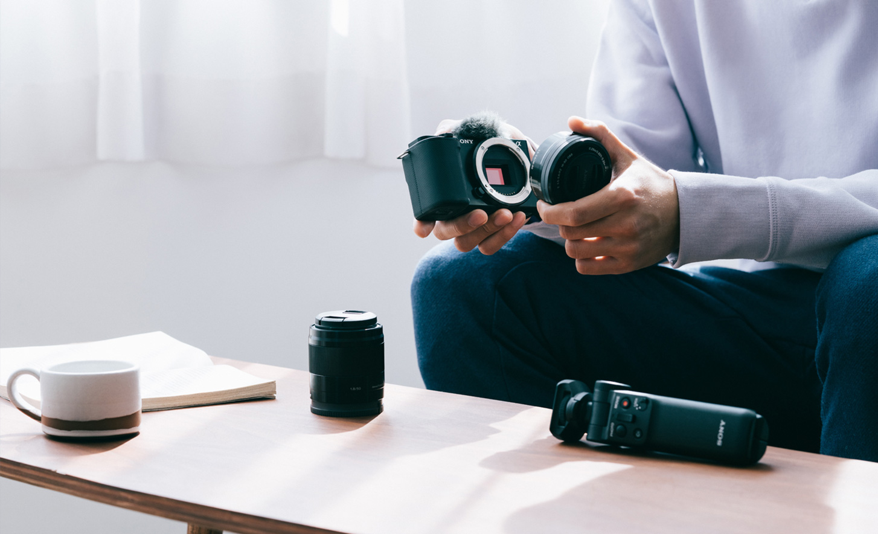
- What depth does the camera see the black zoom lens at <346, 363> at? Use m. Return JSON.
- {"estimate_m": 0.858}
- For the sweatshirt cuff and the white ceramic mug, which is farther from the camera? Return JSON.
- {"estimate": "sweatshirt cuff"}
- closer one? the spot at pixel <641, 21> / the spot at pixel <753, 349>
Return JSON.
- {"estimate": "spot at pixel <753, 349>"}
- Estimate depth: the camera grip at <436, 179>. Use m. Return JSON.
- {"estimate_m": 0.927}
